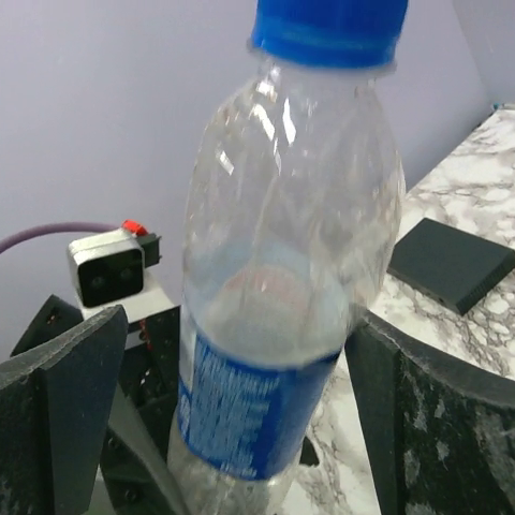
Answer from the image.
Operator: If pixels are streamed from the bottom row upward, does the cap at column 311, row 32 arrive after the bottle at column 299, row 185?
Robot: yes
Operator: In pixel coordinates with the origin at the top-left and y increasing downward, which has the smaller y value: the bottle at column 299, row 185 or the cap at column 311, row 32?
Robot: the cap
